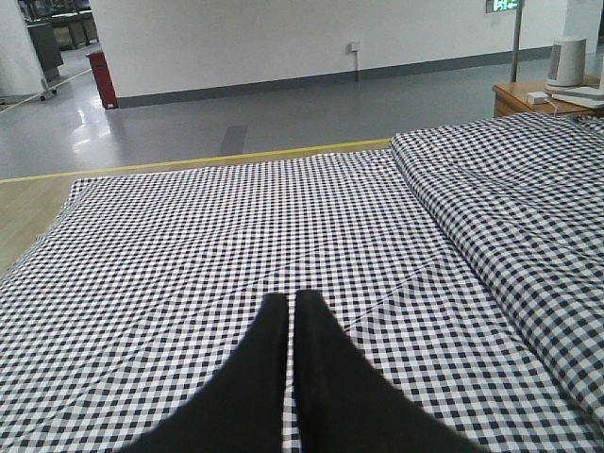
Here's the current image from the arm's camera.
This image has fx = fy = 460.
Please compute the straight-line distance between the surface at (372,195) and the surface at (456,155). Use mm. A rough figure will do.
245
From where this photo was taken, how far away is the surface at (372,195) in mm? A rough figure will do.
1190
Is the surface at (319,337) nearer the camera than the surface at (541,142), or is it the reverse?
surface at (319,337)
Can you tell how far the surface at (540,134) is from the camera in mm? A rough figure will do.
1196
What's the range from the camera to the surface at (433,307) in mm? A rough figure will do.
789
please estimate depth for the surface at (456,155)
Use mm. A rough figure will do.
1213
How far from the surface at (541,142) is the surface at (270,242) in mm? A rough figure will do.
711
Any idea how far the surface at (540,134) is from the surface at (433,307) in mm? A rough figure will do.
666
